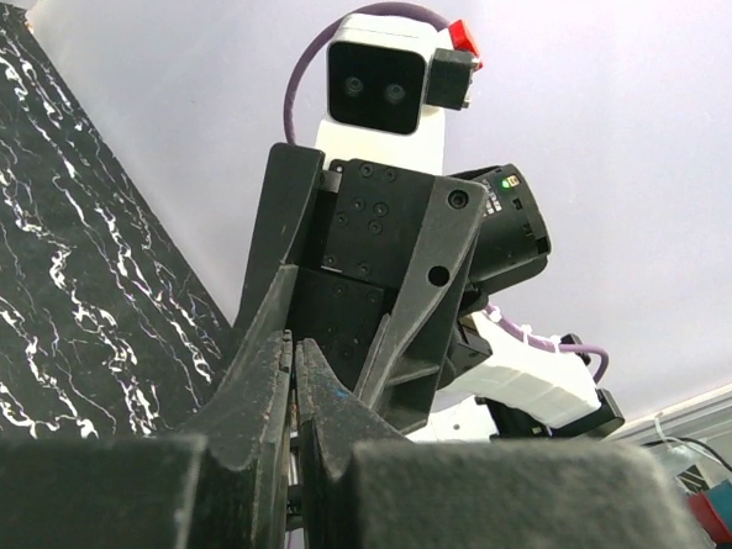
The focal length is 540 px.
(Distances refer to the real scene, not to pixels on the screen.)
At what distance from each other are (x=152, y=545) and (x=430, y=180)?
0.658ft

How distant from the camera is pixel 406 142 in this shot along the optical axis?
24.1cm

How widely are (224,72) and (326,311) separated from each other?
66.1cm

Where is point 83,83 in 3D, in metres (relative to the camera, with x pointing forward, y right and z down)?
(0.800, -0.449, -0.305)

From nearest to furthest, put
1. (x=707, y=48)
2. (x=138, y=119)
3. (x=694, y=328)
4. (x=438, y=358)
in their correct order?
(x=438, y=358) < (x=707, y=48) < (x=694, y=328) < (x=138, y=119)

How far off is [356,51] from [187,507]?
0.704 ft

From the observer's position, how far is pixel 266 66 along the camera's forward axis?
0.750 metres

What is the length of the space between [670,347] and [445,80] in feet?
2.123

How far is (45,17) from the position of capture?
801 mm

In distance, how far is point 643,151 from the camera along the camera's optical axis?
0.674 metres

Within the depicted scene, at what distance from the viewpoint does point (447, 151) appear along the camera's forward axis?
723 mm

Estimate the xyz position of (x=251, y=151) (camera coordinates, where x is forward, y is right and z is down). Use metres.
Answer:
(0.784, -0.172, -0.184)

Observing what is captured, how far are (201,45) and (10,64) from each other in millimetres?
270

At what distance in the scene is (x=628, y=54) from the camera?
64.5 centimetres

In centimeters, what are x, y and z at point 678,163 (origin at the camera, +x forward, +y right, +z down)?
(67.1, 36.1, -12.9)

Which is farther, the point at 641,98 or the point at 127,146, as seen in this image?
the point at 127,146

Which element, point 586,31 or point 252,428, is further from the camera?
point 586,31

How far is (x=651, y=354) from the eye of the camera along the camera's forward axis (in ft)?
2.423

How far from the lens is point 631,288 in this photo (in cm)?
72.2

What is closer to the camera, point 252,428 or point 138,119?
point 252,428

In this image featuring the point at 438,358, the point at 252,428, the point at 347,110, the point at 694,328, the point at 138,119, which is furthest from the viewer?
the point at 138,119

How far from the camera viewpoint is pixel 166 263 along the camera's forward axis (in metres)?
0.769

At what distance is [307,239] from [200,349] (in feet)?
1.870
